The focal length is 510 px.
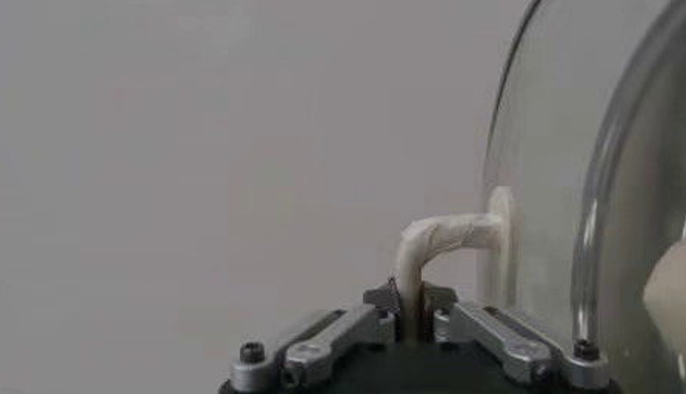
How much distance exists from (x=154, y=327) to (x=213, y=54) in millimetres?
285

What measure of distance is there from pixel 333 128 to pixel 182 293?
0.742ft

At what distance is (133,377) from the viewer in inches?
20.65

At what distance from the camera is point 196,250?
52.8 cm

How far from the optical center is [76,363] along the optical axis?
1.732 feet

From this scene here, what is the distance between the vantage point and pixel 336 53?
0.532m

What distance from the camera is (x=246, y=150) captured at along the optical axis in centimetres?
53.1

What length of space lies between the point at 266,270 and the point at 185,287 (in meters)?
0.084

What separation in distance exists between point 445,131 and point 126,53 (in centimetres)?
34.6

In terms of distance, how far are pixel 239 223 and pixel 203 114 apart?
0.394 feet

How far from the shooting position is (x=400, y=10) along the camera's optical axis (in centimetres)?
53.0

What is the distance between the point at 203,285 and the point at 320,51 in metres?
0.269

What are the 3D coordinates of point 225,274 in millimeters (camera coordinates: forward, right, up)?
(525, -118, -78)

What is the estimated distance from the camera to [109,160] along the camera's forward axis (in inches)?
21.17

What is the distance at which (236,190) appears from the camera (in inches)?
20.84

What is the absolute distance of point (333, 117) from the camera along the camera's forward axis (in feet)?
1.733

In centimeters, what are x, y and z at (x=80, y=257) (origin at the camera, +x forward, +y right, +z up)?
(53.3, -26.5, -6.1)

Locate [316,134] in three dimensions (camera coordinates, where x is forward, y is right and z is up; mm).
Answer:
(528, -27, 65)
